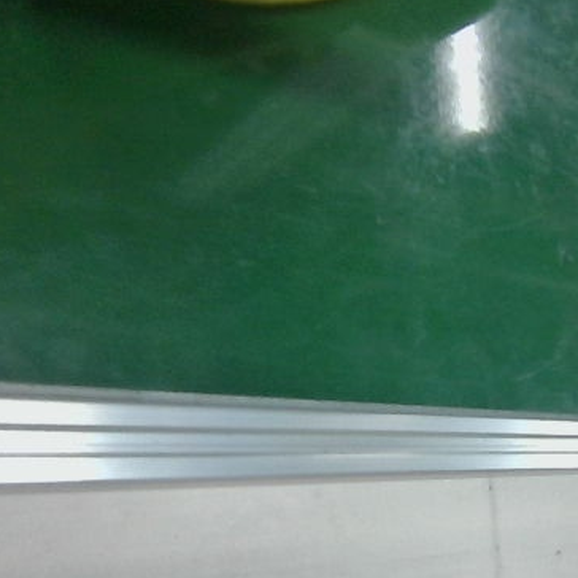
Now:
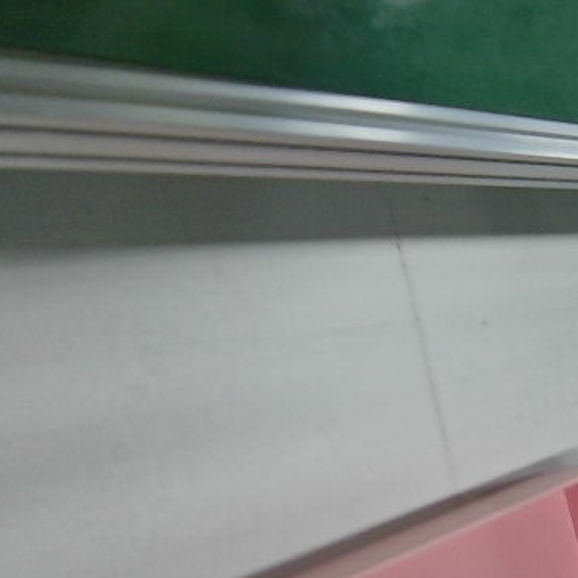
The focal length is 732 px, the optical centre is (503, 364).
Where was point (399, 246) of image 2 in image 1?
hidden
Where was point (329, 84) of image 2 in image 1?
[533, 411]
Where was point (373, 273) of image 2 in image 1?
[462, 496]
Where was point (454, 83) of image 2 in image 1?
out of view
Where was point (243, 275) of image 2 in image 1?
[340, 497]
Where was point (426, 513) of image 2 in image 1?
out of view
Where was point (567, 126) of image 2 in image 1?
out of view
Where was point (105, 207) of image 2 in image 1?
hidden
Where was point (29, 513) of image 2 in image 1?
out of view
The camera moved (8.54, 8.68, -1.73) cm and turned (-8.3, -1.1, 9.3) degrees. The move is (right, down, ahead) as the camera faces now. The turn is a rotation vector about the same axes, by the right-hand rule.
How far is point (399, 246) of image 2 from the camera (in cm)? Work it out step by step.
In image 1: hidden, so can't triangulate
Depth ~ 55.4 cm
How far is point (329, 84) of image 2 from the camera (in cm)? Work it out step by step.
In image 1: (533, 411)
Lens distortion: small
Without the rotation = (533, 411) rotated by (8.3, 1.1, -9.3) degrees = (546, 299)
Parallax in x = 546 - 329 = 217 px
Pixels from centre = 546 - 503 = 43 px
Depth = (focal length * move right - pixels from centre * move ahead) / parallax = (732 * 8.54 - 43 * (-1.73)) / 217 = (6251.28 - (-74.39)) / 217 = 6325.67 / 217 = 29.2 cm
